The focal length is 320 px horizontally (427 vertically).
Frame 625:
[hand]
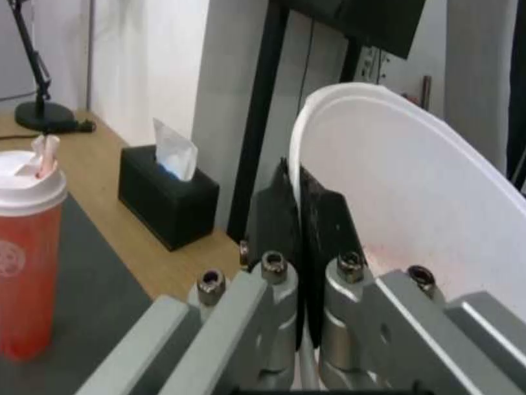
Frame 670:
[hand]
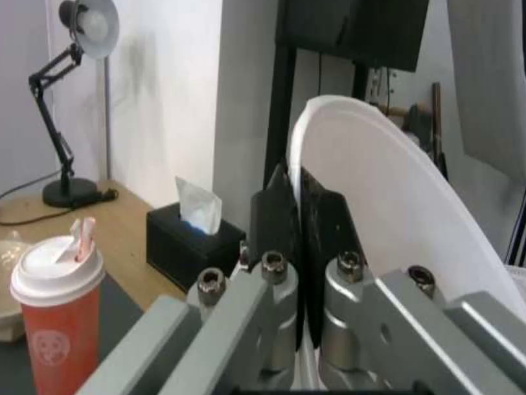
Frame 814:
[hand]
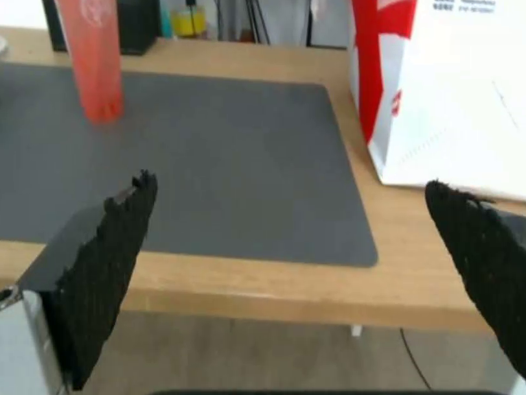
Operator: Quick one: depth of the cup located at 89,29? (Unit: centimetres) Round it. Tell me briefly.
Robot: About 40 cm.
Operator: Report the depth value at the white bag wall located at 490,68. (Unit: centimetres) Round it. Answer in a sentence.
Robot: It's roughly 30 cm from the lens.
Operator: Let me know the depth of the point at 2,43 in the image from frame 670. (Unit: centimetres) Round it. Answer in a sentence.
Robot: That's 111 cm.
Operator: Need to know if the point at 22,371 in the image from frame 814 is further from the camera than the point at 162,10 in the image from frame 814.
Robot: no
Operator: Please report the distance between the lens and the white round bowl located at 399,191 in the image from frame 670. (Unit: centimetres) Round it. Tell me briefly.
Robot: Around 22 cm.
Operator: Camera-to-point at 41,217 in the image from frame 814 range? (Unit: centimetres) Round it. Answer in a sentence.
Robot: The point at 41,217 in the image from frame 814 sits about 34 cm away.
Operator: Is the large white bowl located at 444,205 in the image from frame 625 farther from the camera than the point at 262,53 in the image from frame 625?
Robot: no
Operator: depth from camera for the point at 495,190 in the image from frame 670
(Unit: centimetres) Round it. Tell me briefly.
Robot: Looks like 209 cm.
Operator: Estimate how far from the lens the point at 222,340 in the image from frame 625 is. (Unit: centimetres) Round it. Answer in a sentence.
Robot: It's 7 cm away.
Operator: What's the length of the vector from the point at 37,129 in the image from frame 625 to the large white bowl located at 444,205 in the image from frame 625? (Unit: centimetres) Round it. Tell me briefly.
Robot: Approximately 101 cm.
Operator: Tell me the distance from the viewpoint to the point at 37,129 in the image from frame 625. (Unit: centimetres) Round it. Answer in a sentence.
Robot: The camera is 86 cm from the point at 37,129 in the image from frame 625.
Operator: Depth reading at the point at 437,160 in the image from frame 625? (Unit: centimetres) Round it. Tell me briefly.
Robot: About 21 cm.
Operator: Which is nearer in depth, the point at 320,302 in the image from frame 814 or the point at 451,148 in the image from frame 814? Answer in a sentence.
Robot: The point at 320,302 in the image from frame 814 is in front.
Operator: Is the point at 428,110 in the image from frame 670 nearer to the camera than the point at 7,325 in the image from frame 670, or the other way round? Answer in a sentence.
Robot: The point at 7,325 in the image from frame 670 is nearer.
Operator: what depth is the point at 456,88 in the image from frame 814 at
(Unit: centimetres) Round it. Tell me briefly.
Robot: 32 cm or so.
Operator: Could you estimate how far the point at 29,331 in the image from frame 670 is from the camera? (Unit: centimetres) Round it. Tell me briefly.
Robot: About 34 cm.
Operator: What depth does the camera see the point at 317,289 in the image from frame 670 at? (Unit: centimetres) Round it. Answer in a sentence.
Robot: It's 10 cm away.
